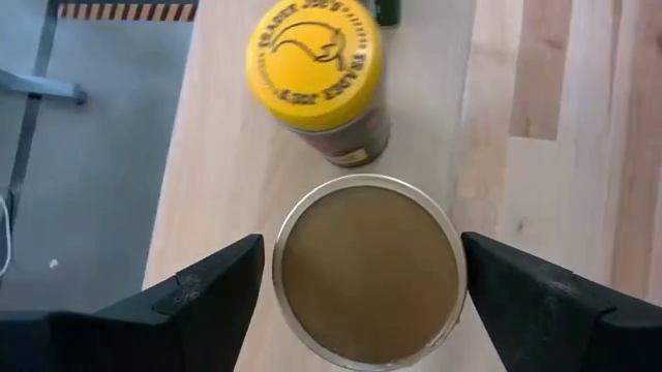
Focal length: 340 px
Distance of the yellow jar at pixel 316,72 from the lens?

11.2 centimetres

Distance of the tan cylinder at pixel 367,271 from the lens?

9.9 centimetres

Distance of point 617,18 from the lens?

32.5 centimetres

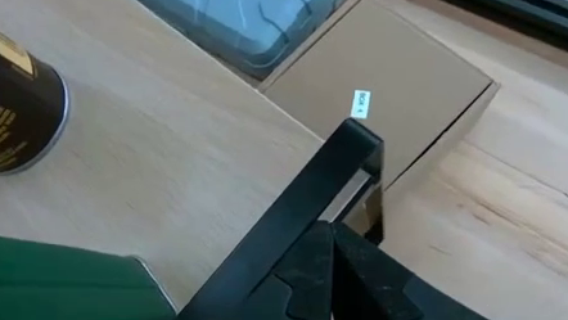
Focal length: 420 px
Distance of point 458,97 from the lens?

23.3 centimetres

Distance of the tan cardboard box at pixel 401,88 from the lens?

24.1 centimetres

Distance of point 239,68 from the lens?

31.7 centimetres

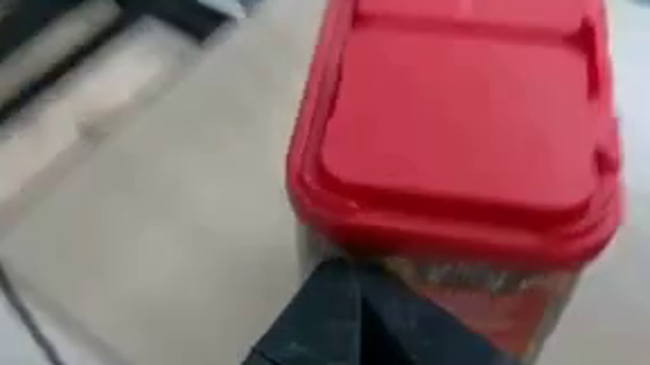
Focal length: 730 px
Distance of point 357,95 from the lens?

11.3 centimetres

Distance of point 269,93 from the lens?

22.3 centimetres

Distance of point 332,201 from the lens?

10.6 centimetres

